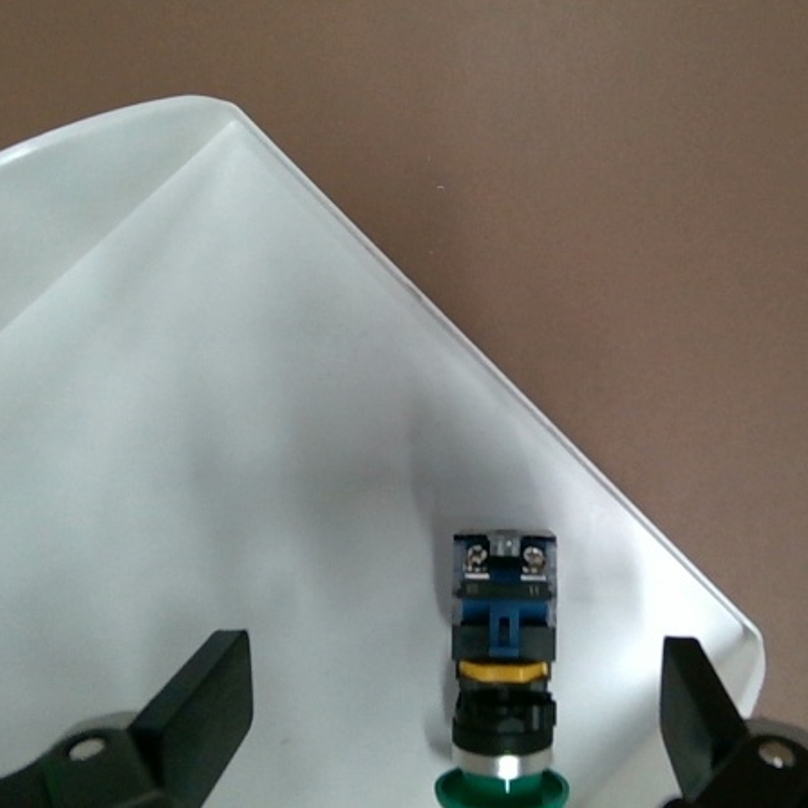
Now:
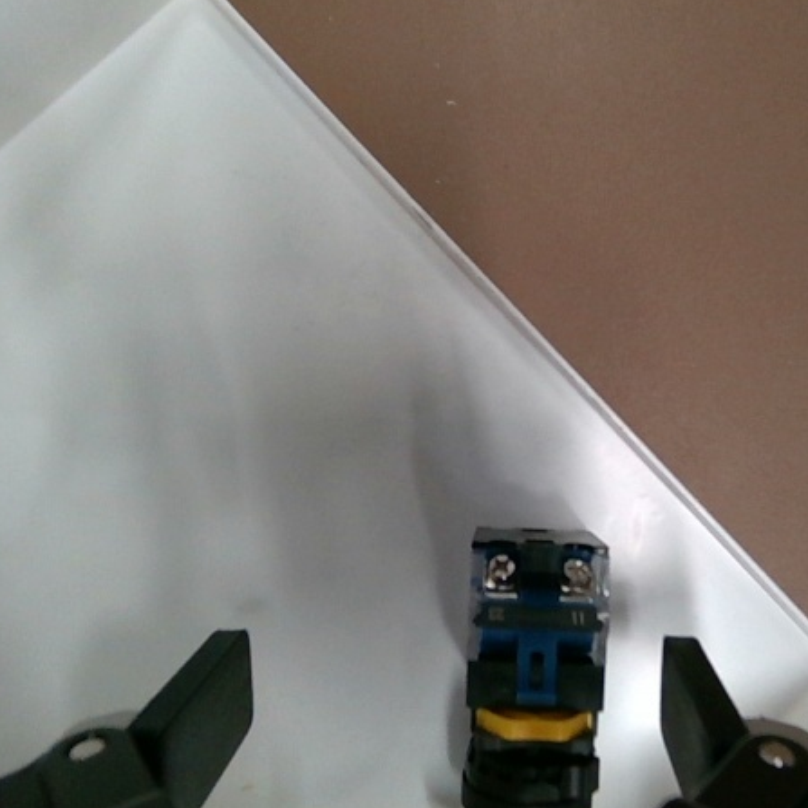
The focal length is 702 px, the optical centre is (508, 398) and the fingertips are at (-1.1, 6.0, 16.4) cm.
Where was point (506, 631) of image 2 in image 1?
[481, 602]
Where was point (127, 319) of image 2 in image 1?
[185, 377]
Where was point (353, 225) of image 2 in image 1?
[361, 297]
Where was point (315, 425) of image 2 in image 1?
[331, 455]
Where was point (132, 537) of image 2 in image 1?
[189, 547]
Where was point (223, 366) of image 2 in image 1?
[256, 411]
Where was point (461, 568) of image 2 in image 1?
[448, 558]
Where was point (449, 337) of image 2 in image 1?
[437, 382]
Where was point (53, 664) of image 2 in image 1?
[131, 646]
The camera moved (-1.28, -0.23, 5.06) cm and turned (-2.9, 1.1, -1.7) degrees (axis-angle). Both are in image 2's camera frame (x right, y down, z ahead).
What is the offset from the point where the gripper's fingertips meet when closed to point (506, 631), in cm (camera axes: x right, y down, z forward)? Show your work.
Match in image 1: (481, 602)
Lens distortion: small
Corrected for the turn = (481, 602) rotated by (2.9, -1.1, 1.7) degrees = (462, 563)
Parallax in y = 563 - 631 = -68 px
Pixels from centre = 563 - 398 = 165 px
Depth = (focal length * move down - pixels from centre * move ahead) / parallax = (702 * (-0.23) - 165 * 5.06) / (-68) = (-161.46 - 834.9) / (-68) = -996.36 / (-68) = 14.7 cm
Right of the camera = (x - centre x) * depth / focal length = (506 - 508) * 14.7 / 702 = 0.0 cm
Down from the camera = (y - centre y) * depth / focal length = (631 - 398) * 14.7 / 702 = 4.9 cm
From the fingertips = (right, down, depth) - fingertips = (0.0, 4.9, 14.7) - (-1.1, 6.0, 16.4) = (1.1, -1.1, -1.7) cm
Between the fingers? maybe
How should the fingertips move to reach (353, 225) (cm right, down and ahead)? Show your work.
Match in image 1: (361, 297)
Lens distortion: small
Corrected for the turn = (361, 297) rotated by (2.9, -1.1, 1.7) degrees = (349, 255)
Parallax in y = 255 - 225 = 30 px
Pixels from centre = 255 - 398 = -143 px
Depth = (focal length * move down - pixels from centre * move ahead) / parallax = (702 * (-0.23) - (-143) * 5.06) / 30 = (-161.46 - (-723.58)) / 30 = 562.12 / 30 = 18.7 cm
Right of the camera = (x - centre x) * depth / focal length = (353 - 508) * 18.7 / 702 = -4.1 cm
Down from the camera = (y - centre y) * depth / focal length = (225 - 398) * 18.7 / 702 = -4.6 cm
From the fingertips = (right, down, depth) - fingertips = (-4.1, -4.6, 18.7) - (-1.1, 6.0, 16.4) = (-3.0, -10.6, 2.3) cm
Between the fingers? no
